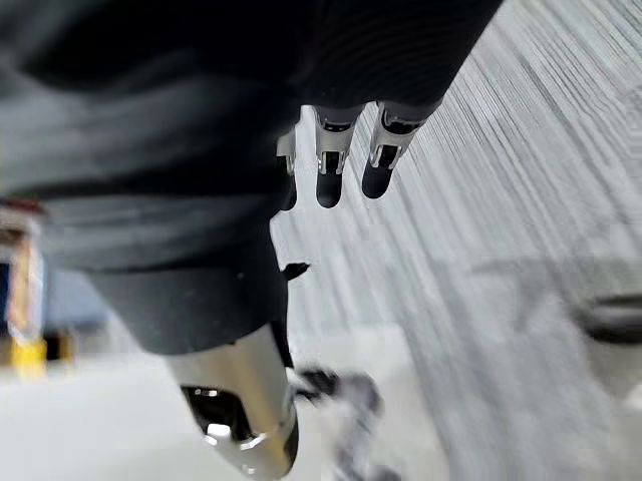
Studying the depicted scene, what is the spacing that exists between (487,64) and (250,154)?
671 millimetres

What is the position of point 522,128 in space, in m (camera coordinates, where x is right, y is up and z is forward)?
(0.354, 0.207, 0.503)

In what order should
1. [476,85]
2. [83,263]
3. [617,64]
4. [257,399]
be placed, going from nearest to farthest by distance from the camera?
[83,263] < [257,399] < [617,64] < [476,85]

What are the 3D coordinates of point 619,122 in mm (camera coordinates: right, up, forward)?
(445, 187, 422)

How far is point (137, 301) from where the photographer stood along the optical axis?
63mm

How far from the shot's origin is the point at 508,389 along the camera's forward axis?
1.649 feet

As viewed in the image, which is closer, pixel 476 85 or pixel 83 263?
pixel 83 263

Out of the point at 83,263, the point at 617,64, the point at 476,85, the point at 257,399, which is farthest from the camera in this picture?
the point at 476,85

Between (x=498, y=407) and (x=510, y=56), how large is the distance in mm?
607

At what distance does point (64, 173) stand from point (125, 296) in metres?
0.03

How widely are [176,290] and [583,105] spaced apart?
633mm

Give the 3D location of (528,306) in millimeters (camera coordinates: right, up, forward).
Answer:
(354, -89, 490)

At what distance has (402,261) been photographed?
63.6 centimetres

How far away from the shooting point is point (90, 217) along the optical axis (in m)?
0.06

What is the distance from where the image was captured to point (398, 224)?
2.121ft

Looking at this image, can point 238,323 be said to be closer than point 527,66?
Yes

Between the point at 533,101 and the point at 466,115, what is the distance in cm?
10.3

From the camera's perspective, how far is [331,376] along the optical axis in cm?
40.6

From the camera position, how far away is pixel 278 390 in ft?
0.28

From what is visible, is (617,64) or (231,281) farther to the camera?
(617,64)

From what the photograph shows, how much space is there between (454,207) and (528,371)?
30.1 cm

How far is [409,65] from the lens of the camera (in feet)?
0.20

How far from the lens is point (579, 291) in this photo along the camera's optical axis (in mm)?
448
